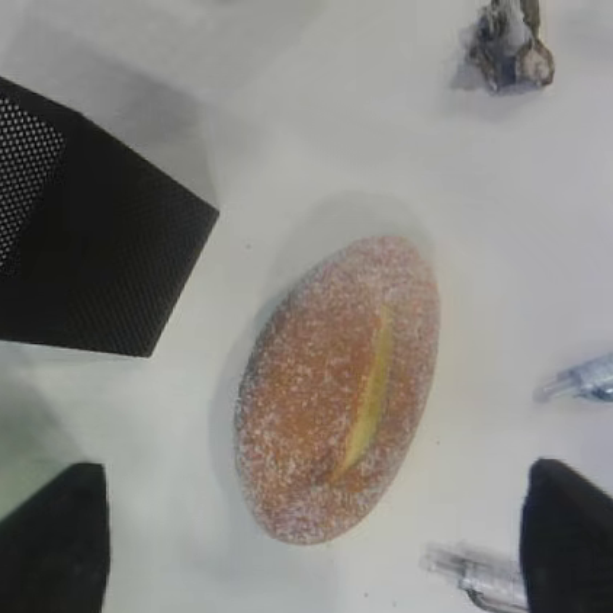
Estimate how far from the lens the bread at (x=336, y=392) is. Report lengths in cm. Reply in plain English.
22.4 centimeters or so.
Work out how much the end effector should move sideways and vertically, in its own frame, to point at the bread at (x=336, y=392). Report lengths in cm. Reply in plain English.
Go 0.8 centimeters to the right and 2.8 centimeters down.
